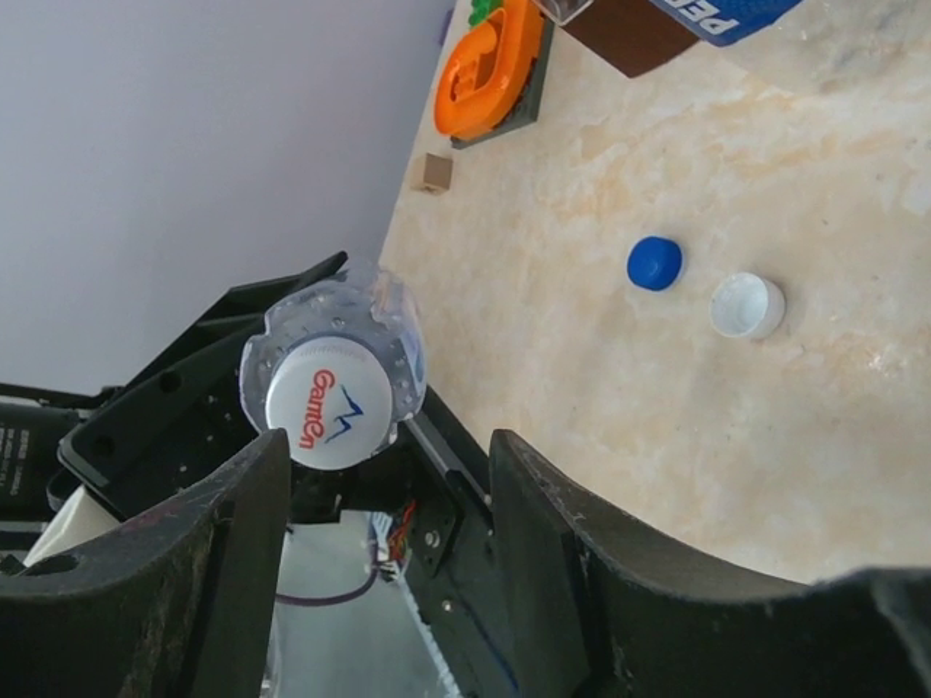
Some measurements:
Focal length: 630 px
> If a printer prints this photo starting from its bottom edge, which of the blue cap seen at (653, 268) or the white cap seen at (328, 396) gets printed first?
The white cap
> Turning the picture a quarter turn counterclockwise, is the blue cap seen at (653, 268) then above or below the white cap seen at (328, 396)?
Above
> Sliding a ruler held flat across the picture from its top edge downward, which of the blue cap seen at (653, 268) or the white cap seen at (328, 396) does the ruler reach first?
The blue cap
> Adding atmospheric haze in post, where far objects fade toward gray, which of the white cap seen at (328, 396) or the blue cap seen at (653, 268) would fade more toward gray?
The blue cap
